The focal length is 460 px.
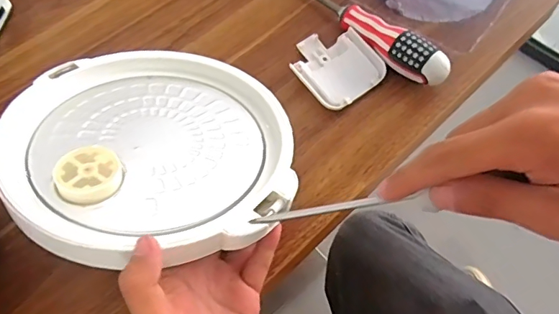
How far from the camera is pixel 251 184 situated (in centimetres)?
32.3

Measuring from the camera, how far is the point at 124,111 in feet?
1.19

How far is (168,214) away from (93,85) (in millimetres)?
146

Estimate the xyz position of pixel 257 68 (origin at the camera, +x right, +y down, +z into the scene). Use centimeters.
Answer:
(-2.1, -8.3, 43.3)

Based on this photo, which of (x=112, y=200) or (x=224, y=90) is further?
(x=224, y=90)

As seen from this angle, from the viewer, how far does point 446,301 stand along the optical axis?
1.635 ft

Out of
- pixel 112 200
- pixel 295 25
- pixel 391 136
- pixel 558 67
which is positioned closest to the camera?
pixel 112 200

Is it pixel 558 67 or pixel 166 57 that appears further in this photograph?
pixel 558 67

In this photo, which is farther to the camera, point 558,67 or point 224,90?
point 558,67

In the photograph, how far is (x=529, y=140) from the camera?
192 mm

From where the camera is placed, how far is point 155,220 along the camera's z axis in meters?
0.29

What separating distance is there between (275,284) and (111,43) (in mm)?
781

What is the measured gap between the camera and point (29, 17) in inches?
18.37

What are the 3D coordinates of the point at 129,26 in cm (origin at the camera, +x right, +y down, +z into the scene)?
(-15.3, -13.3, 47.0)

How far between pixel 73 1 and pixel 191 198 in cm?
30.1

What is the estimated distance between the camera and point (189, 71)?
1.329 feet

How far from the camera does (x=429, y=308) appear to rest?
501mm

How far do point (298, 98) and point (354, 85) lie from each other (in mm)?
52

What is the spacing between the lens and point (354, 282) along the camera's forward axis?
1.975 feet

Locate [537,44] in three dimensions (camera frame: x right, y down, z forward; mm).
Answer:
(743, -323, 1300)

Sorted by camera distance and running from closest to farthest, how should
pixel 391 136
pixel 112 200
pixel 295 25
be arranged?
pixel 112 200 → pixel 391 136 → pixel 295 25

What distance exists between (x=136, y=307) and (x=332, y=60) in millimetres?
275

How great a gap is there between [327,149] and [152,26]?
224 mm
